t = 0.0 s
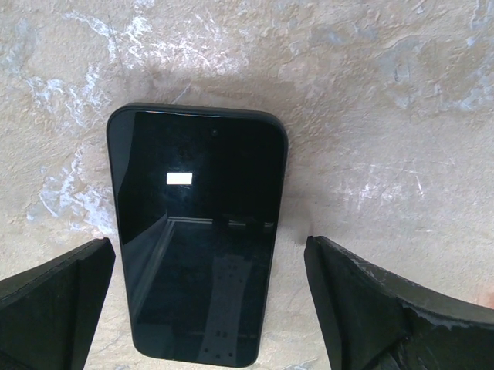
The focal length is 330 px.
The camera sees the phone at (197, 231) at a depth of fifteen centimetres.
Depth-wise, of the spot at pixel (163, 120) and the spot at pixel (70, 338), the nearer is the spot at pixel (70, 338).
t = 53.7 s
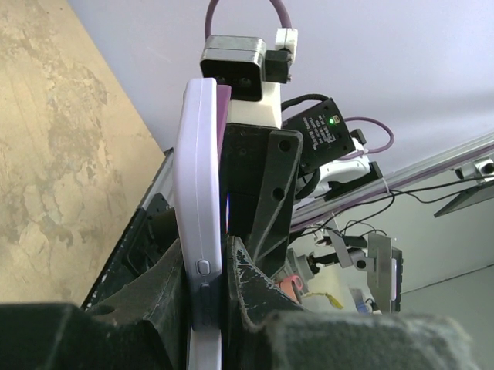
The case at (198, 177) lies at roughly nine centimetres from the camera.
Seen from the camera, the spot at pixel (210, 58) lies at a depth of twenty-two centimetres.
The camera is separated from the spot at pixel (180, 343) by nine centimetres.
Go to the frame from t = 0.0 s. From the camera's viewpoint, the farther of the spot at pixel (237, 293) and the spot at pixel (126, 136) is the spot at pixel (237, 293).
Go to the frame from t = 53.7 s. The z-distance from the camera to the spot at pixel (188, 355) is ten centimetres.
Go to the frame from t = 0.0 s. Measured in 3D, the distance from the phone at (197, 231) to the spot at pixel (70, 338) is six centimetres.
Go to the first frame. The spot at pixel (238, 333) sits eighteen centimetres from the camera.
